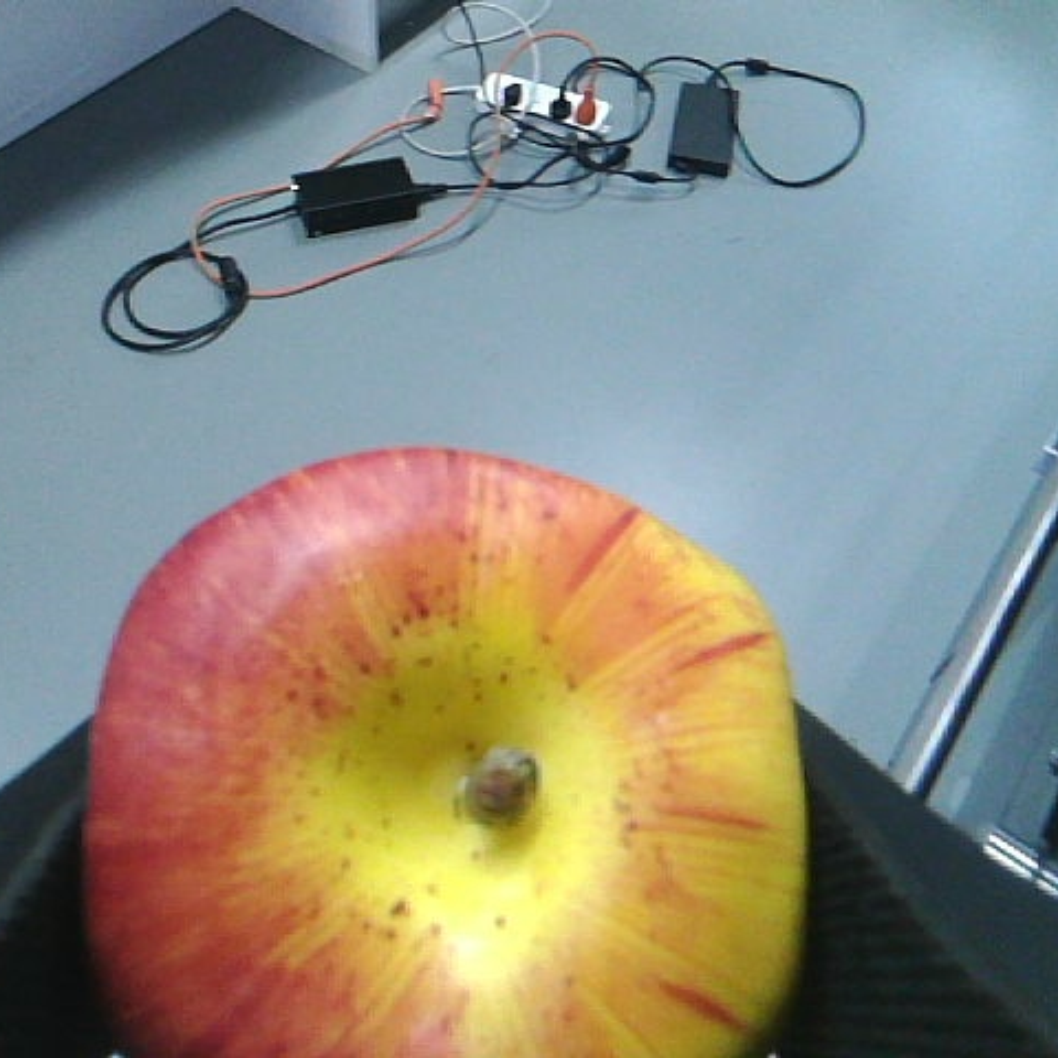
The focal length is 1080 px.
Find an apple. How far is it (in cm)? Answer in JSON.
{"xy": [448, 776], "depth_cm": 8.9}
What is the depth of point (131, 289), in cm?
152.9
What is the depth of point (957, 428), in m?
1.460
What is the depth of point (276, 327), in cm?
150.0
